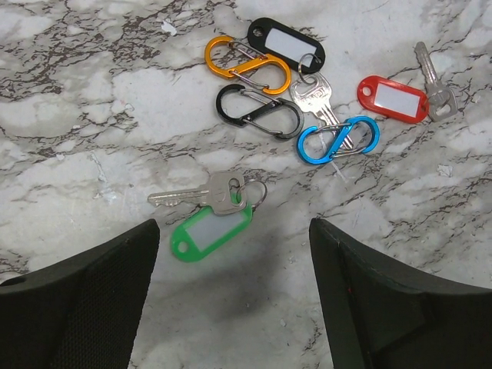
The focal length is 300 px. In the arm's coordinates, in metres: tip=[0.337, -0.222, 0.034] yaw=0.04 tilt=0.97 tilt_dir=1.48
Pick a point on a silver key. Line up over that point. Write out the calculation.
Silver key: pixel (212, 194)
Going straight down, the gripper lands at: (229, 224)
Offset right in the image: about -0.009 m
Offset up in the image: about 0.016 m
Image right, in the arm's axes = (cos(yaw), sin(yaw)) = (cos(0.04), sin(0.04)) = (0.999, 0.040)
Image up, in the arm's axes = (-sin(yaw), cos(yaw)) = (-0.040, 0.999)
Move = offset right * image right + offset up * image up = -0.009 * (0.999, 0.040) + 0.016 * (-0.040, 0.999) = (-0.010, 0.016) m
Goal = tip + move = (0.337, -0.222) + (-0.010, 0.016) = (0.327, -0.206) m
Length of the move = sqrt((-0.010)^2 + 0.016^2) = 0.019 m
Lined up before the move (within 0.02 m)? 0.019 < 0.02, so yes
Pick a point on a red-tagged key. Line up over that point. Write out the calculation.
Red-tagged key: pixel (388, 98)
Going straight down, the gripper lands at: (229, 224)
Offset right in the image: about 0.099 m
Offset up in the image: about 0.077 m
Image right, in the arm's axes = (cos(yaw), sin(yaw)) = (cos(0.04), sin(0.04)) = (0.999, 0.040)
Image up, in the arm's axes = (-sin(yaw), cos(yaw)) = (-0.040, 0.999)
Move = offset right * image right + offset up * image up = 0.099 * (0.999, 0.040) + 0.077 * (-0.040, 0.999) = (0.096, 0.081) m
Goal = tip + move = (0.337, -0.222) + (0.096, 0.081) = (0.433, -0.141) m
Length of the move = sqrt(0.096^2 + 0.081^2) = 0.126 m
Lined up before the move (within 0.02 m)? 0.126 >= 0.02, so no
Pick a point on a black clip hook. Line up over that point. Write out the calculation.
Black clip hook: pixel (277, 103)
Going straight down, the gripper lands at: (229, 224)
Offset right in the image: about 0.027 m
Offset up in the image: about 0.068 m
Image right, in the arm's axes = (cos(yaw), sin(yaw)) = (cos(0.04), sin(0.04)) = (0.999, 0.040)
Image up, in the arm's axes = (-sin(yaw), cos(yaw)) = (-0.040, 0.999)
Move = offset right * image right + offset up * image up = 0.027 * (0.999, 0.040) + 0.068 * (-0.040, 0.999) = (0.024, 0.069) m
Goal = tip + move = (0.337, -0.222) + (0.024, 0.069) = (0.361, -0.153) m
Length of the move = sqrt(0.024^2 + 0.069^2) = 0.073 m
Lined up before the move (within 0.02 m)? 0.073 >= 0.02, so no
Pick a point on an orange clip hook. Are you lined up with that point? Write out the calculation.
Orange clip hook: pixel (265, 59)
Going straight down, the gripper lands at: (229, 224)
Offset right in the image: about 0.020 m
Offset up in the image: about 0.093 m
Image right, in the arm's axes = (cos(yaw), sin(yaw)) = (cos(0.04), sin(0.04)) = (0.999, 0.040)
Image up, in the arm's axes = (-sin(yaw), cos(yaw)) = (-0.040, 0.999)
Move = offset right * image right + offset up * image up = 0.020 * (0.999, 0.040) + 0.093 * (-0.040, 0.999) = (0.016, 0.094) m
Goal = tip + move = (0.337, -0.222) + (0.016, 0.094) = (0.353, -0.128) m
Length of the move = sqrt(0.016^2 + 0.094^2) = 0.095 m
Lined up (within 0.02 m)? 0.095 >= 0.02, so no
